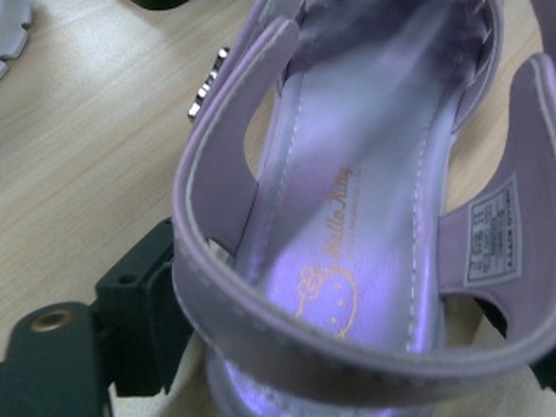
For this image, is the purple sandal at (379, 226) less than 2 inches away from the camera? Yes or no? No.
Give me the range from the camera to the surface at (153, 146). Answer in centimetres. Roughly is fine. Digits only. 13
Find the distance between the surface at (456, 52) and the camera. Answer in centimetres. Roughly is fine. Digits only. 13
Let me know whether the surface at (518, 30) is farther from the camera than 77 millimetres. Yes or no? Yes.
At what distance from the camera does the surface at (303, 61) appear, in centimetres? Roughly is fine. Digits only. 12
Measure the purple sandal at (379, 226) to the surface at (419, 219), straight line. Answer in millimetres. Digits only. 12
